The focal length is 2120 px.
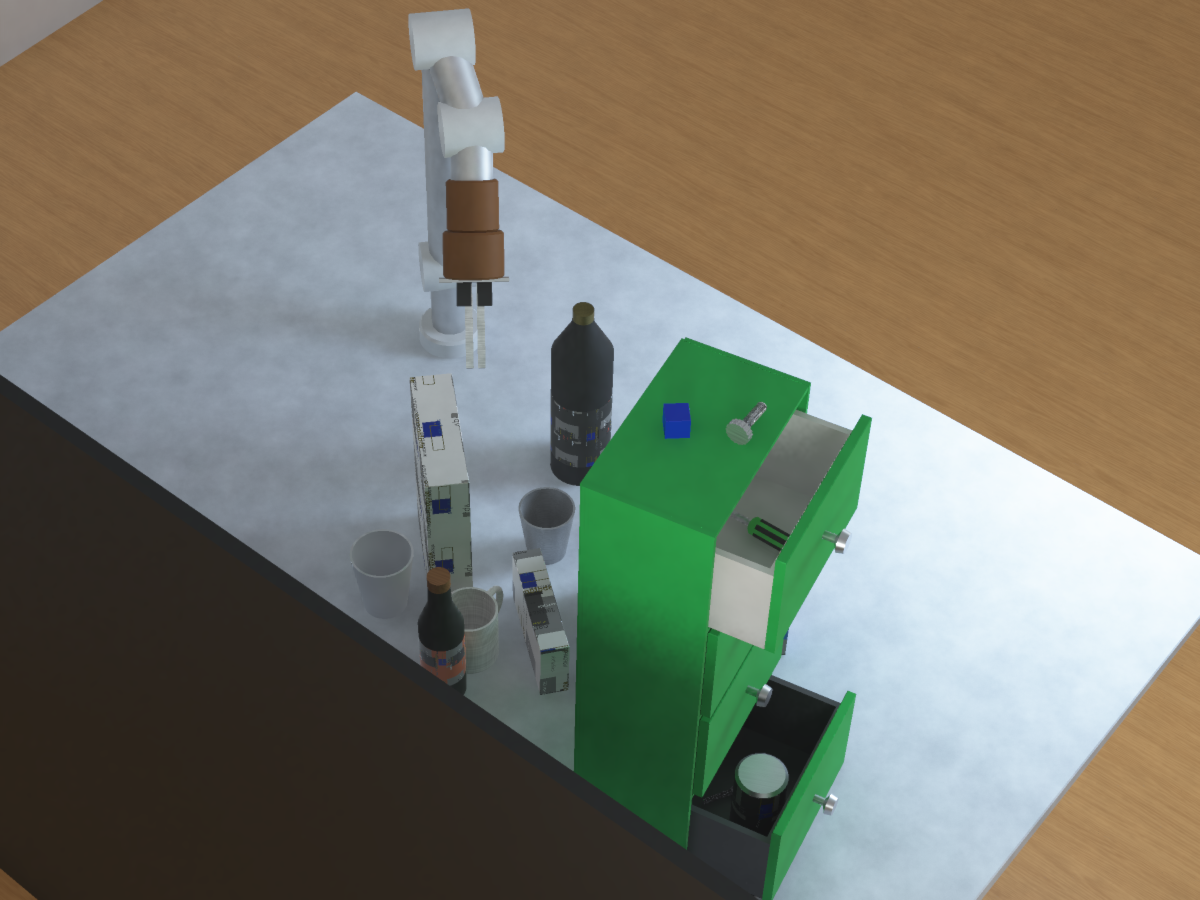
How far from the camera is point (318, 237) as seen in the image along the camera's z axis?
345.5 cm

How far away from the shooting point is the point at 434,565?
2822 mm

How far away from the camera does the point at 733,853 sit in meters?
2.584

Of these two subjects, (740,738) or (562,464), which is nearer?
(740,738)

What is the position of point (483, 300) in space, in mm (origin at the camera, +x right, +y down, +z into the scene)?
(-159, -204, 2902)

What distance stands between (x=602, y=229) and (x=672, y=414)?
4.155ft

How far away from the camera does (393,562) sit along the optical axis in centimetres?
292.5

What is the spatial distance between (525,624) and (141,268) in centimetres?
97.8

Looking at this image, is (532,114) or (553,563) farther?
(532,114)

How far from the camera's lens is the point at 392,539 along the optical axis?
9.507 feet

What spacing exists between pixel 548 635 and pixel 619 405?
534mm

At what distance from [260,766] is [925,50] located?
3259mm

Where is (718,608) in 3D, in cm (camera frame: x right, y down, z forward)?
(12.7, 17.0, 227.4)

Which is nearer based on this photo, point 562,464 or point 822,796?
point 822,796

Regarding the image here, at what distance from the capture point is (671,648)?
2342mm

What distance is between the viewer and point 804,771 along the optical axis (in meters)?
2.606

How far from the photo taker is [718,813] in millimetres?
2703

